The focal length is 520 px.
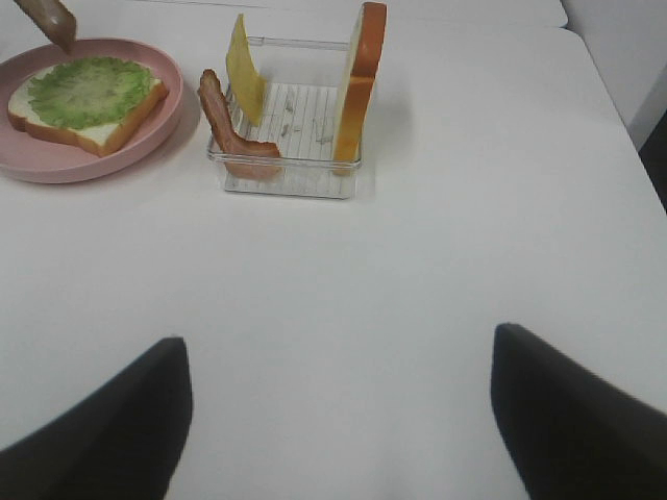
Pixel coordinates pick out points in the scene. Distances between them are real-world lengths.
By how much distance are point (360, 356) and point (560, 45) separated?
496 millimetres

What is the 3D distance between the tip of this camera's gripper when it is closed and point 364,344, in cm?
26.8

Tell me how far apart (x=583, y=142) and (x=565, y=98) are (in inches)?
2.86

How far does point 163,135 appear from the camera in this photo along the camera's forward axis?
0.496 metres

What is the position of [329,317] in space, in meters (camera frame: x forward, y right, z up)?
(0.396, -0.003, -0.066)

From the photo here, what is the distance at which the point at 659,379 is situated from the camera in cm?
37.3

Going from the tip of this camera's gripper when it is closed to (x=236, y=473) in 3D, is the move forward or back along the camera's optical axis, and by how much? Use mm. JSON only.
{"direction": "forward", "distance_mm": 204}

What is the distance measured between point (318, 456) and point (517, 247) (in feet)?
0.784

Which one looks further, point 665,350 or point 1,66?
point 1,66

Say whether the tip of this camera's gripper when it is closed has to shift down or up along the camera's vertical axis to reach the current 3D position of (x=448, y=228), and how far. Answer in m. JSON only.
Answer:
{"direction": "up", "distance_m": 0.033}

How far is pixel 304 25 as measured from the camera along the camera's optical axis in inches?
26.01

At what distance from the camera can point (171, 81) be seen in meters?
0.547

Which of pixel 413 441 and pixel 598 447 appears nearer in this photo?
pixel 598 447

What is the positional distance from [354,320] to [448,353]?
0.072m

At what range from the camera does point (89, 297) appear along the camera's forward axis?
1.313 feet

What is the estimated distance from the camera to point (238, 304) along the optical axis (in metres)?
0.401

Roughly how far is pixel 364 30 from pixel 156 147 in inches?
8.84

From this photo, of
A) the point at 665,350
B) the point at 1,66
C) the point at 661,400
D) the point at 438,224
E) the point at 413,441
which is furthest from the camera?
the point at 1,66

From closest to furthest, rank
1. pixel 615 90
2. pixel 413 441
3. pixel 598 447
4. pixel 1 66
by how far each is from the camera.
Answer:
pixel 598 447 → pixel 413 441 → pixel 1 66 → pixel 615 90

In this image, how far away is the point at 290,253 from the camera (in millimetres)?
434

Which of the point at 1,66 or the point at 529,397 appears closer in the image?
the point at 529,397

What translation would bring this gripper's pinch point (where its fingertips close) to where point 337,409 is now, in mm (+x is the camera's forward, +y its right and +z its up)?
(231, 2, -89)

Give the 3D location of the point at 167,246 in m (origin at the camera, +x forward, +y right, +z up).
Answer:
(0.434, -0.138, -0.013)

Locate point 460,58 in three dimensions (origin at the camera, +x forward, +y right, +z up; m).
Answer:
(0.625, 0.151, 0.205)

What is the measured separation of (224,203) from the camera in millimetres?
468

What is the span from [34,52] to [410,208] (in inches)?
16.88

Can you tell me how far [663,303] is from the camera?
414 millimetres
